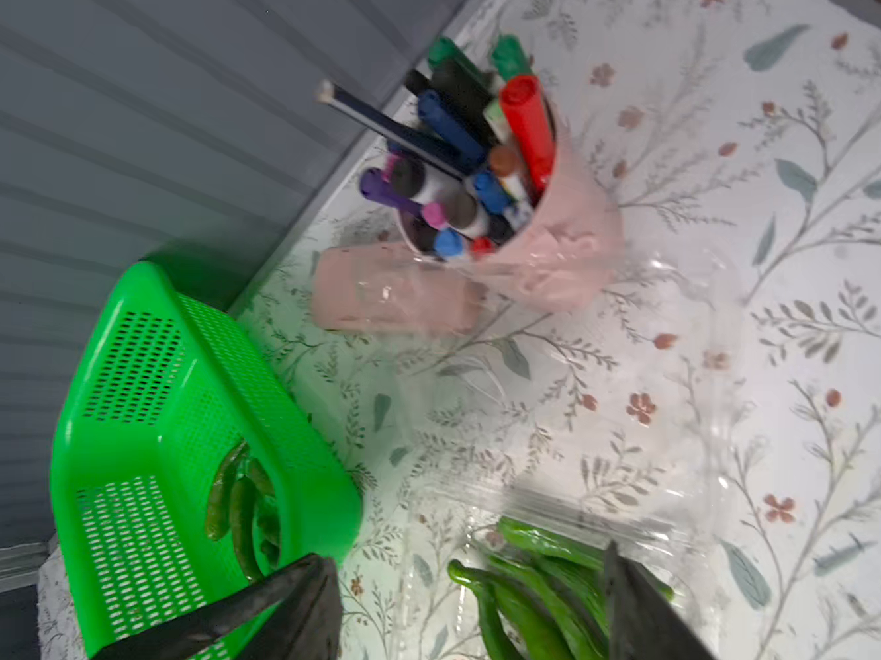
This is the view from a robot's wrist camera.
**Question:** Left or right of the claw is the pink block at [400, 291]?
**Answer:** left

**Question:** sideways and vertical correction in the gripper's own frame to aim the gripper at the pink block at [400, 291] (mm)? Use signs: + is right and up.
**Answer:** (-63, -40)

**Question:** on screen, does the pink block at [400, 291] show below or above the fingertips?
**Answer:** above

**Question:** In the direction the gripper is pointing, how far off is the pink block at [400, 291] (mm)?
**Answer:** 256

